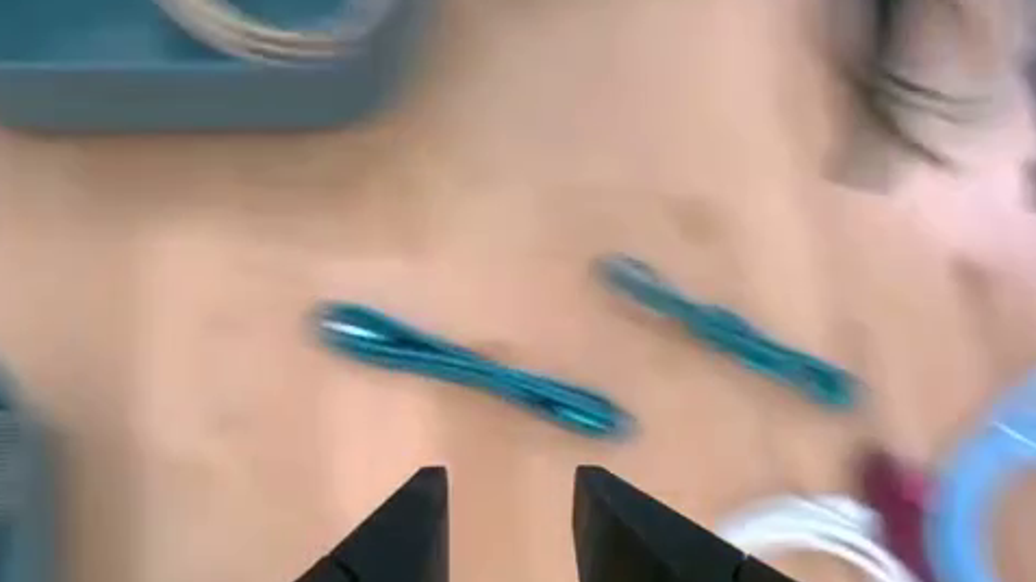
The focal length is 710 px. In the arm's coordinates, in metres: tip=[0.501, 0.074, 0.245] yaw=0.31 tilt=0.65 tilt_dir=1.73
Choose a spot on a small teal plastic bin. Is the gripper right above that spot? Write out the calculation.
Small teal plastic bin: at (53, 44)
Going straight down, the gripper lands at: (407, 553)
Error right in the image ≈ -0.199 m
Error up in the image ≈ 0.264 m
Image right, in the arm's axes = (cos(yaw), sin(yaw)) = (cos(0.31), sin(0.31)) = (0.952, 0.305)
Image up, in the arm's axes = (-sin(yaw), cos(yaw)) = (-0.305, 0.952)
Move = error right × image right + error up × image up = -0.199 × (0.952, 0.305) + 0.264 × (-0.305, 0.952) = (-0.270, 0.191) m
New position = tip + move = (0.501, 0.074) + (-0.270, 0.191) = (0.231, 0.265) m
Distance to move = √((-0.270)² + 0.191²) = 0.331 m
Lined up (within 0.02 m)? 0.331 ≥ 0.02, so no
